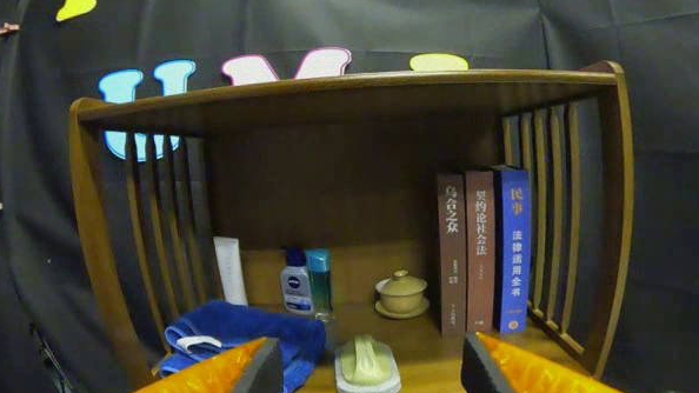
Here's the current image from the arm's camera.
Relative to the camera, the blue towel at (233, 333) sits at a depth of 45 cm.
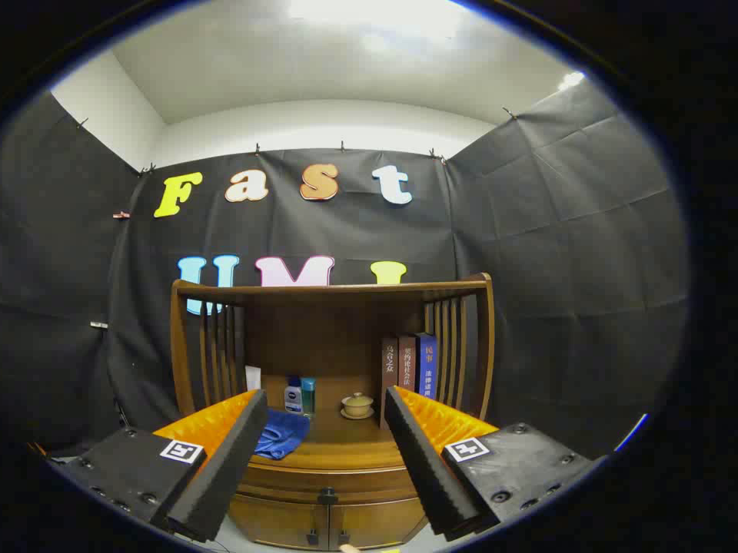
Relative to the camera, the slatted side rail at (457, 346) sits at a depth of 52 cm.
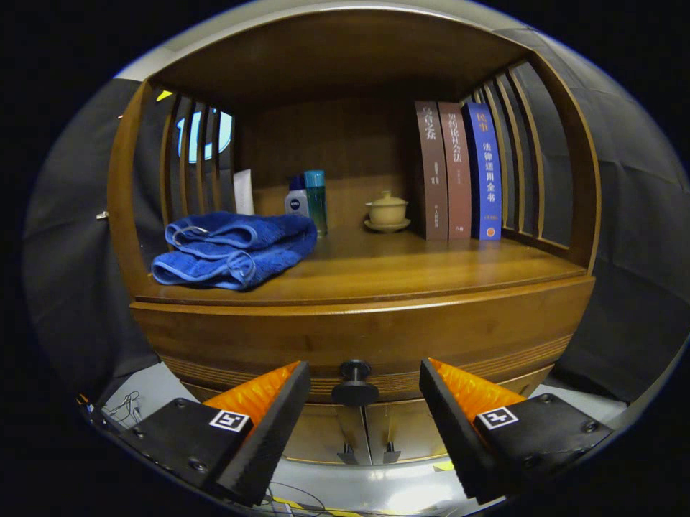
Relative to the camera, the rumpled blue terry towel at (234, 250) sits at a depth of 23 cm.
